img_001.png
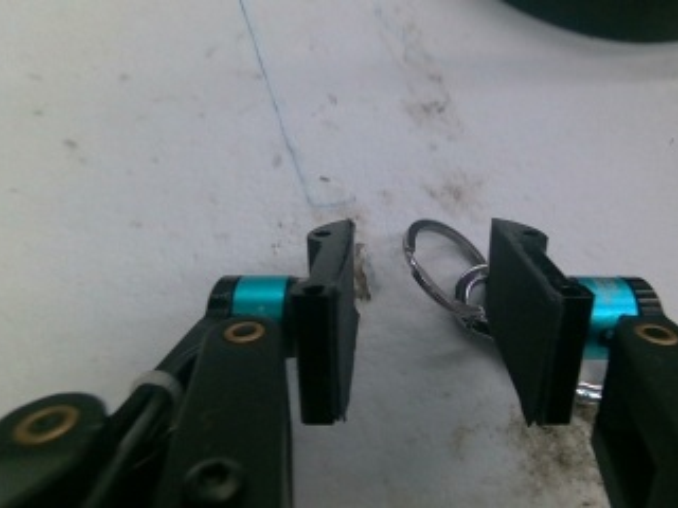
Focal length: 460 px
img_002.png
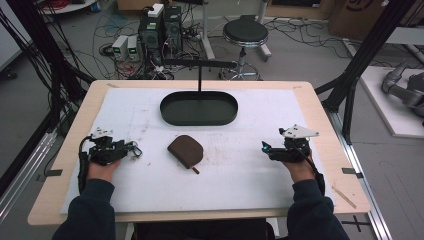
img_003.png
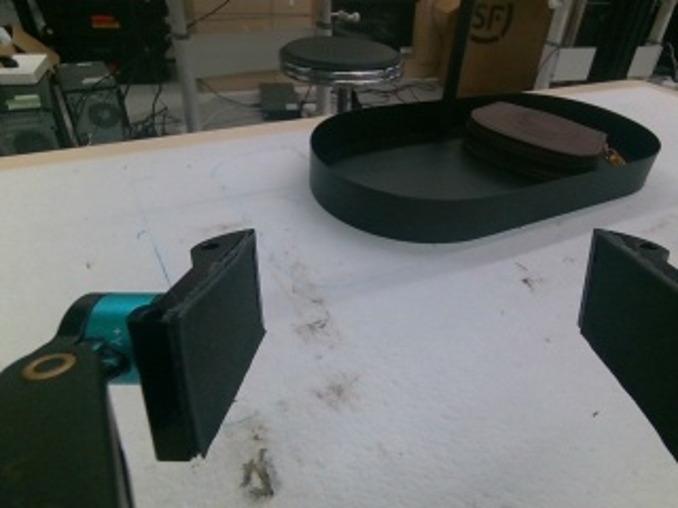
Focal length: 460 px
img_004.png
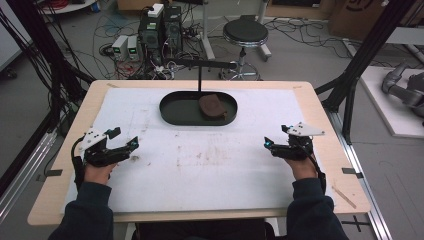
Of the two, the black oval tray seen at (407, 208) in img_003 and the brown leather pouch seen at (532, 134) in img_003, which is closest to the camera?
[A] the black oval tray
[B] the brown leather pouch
[A] the black oval tray
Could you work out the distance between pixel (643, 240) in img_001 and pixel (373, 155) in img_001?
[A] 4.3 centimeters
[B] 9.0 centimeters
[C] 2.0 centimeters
[B] 9.0 centimeters
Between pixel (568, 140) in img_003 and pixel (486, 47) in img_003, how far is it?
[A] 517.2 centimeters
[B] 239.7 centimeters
[B] 239.7 centimeters
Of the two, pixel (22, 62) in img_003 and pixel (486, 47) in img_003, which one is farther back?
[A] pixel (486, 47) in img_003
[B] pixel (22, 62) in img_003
[A] pixel (486, 47) in img_003
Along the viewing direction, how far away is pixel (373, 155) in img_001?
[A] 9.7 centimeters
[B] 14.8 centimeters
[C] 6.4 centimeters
[B] 14.8 centimeters
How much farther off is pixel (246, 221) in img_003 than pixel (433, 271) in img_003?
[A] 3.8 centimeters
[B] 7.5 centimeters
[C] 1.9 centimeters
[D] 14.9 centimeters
[A] 3.8 centimeters
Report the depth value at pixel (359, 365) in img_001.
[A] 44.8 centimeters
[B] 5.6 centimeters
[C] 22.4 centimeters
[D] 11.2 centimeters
[D] 11.2 centimeters
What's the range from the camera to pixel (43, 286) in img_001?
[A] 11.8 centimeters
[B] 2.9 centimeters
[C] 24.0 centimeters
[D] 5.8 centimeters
[A] 11.8 centimeters
